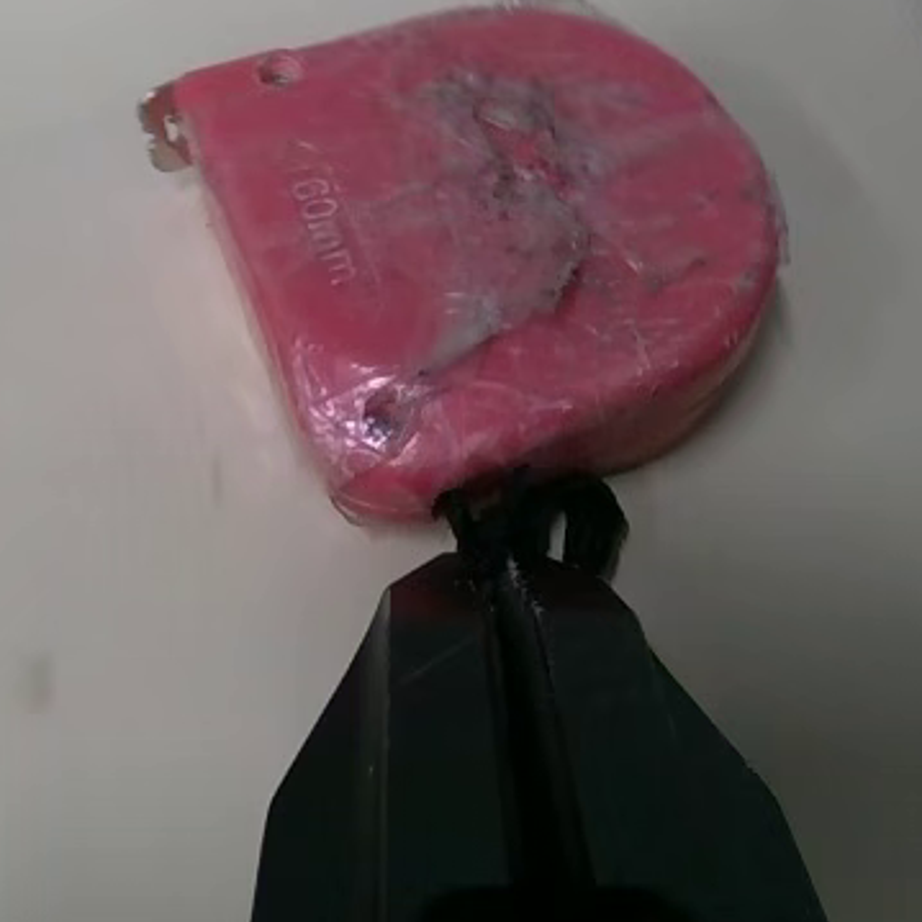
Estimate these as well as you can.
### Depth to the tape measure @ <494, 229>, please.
10.0 centimetres

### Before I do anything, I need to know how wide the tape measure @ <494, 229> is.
5.4 centimetres

